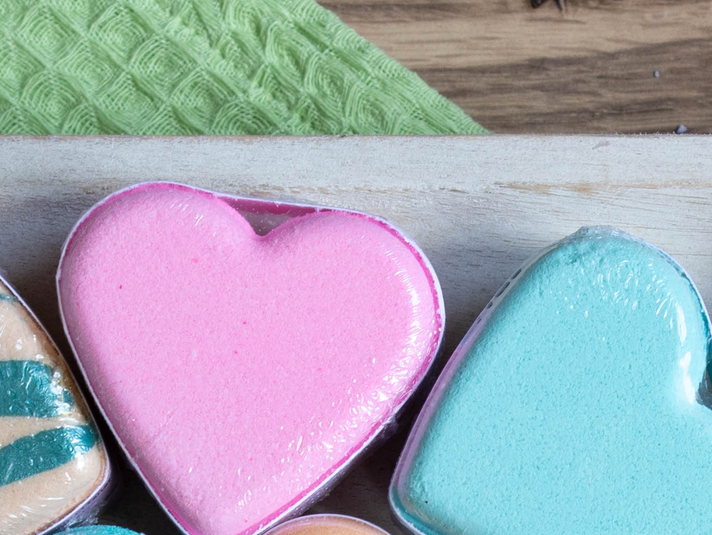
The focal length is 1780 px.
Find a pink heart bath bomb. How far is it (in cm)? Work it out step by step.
Pixel: (245, 347)
Opposite edges: (60, 300), (415, 384)
Apparent size = sqrt((415 - 60)^2 + (384 - 300)^2) = 365 px
Actual size ≈ 6.5 cm
Distance from the camera = focal length * actual size / apparent size = 1780 * 6.5 / 365 = 31.7 cm
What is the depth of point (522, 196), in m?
0.334
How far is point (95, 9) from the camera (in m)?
0.360
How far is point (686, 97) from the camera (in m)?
0.379
